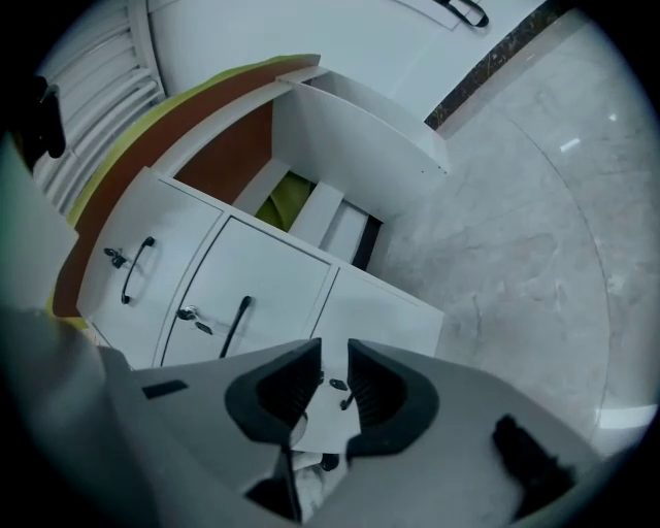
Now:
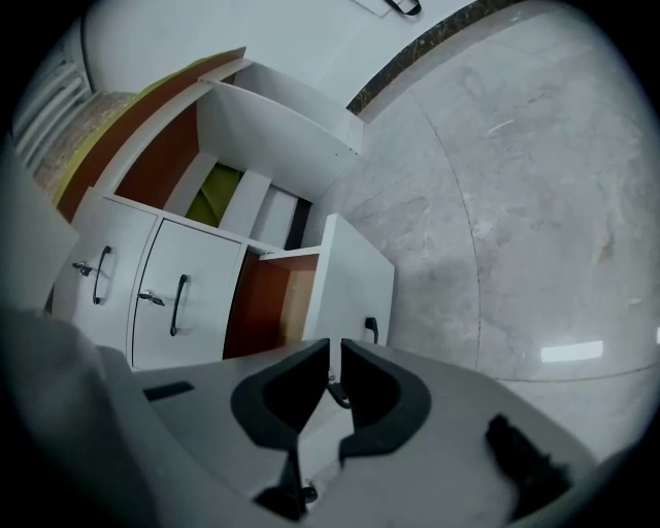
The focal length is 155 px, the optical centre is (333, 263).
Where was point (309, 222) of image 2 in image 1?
[379, 244]
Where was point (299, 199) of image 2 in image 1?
[369, 217]
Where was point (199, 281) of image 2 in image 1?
[266, 307]
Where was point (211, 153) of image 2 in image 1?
[284, 160]
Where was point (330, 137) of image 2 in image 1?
[419, 152]
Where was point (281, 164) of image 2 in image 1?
[357, 178]
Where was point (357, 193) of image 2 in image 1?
[452, 217]
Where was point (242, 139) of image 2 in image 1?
[319, 148]
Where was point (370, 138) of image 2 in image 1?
[459, 157]
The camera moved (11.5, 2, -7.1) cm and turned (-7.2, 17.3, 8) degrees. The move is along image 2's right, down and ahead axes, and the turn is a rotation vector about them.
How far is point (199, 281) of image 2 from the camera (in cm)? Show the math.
Match in image 1: (266, 307)
Lens distortion: too large to triangulate
Depth by eye: about 24.2 cm
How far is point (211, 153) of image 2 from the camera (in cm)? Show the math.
Match in image 1: (284, 160)
Lens distortion: too large to triangulate
Depth by eye: about 57.4 cm
